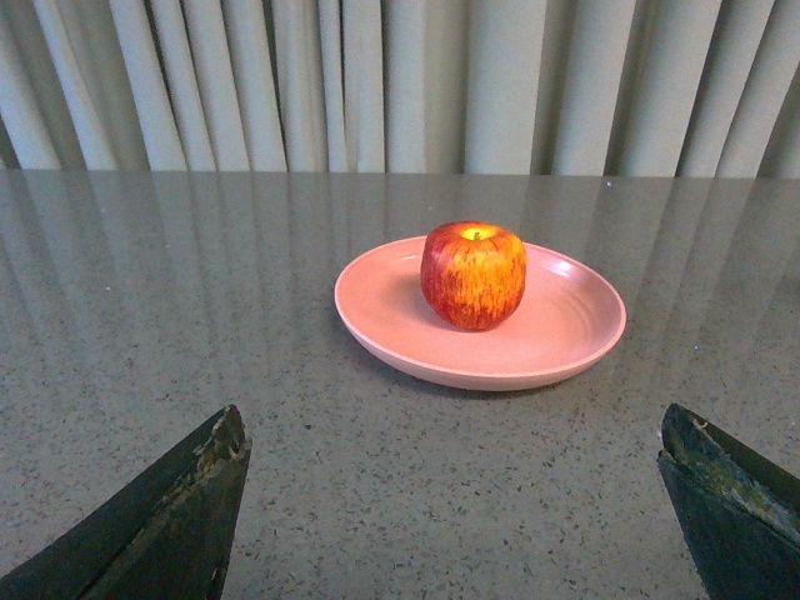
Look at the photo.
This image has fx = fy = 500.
<question>The apple less wide than 2.9 cm? True or false?</question>
<answer>false</answer>
<question>how far away is the apple from the camera in this shot</question>
<answer>It's 30.8 cm away.</answer>
<question>How much distance separates the camera from the plate?</question>
<answer>The depth is 33.8 cm.</answer>
